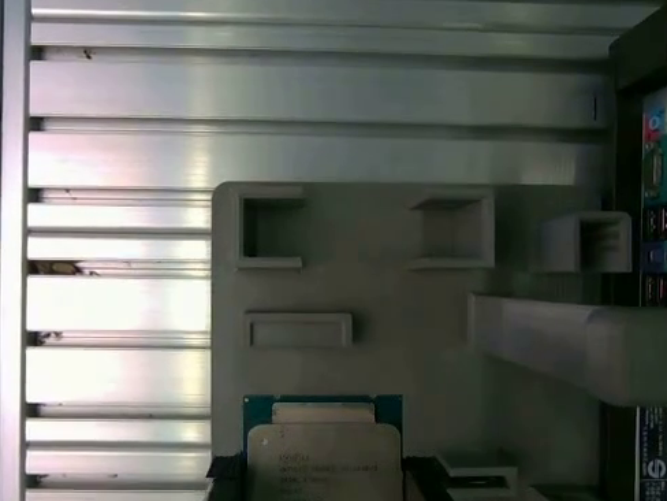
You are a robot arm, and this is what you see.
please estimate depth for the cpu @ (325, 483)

14.1 cm

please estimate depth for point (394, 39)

31.0 cm

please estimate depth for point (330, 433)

14.4 cm

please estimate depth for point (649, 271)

29.6 cm

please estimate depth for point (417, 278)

30.0 cm

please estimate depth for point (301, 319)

28.2 cm

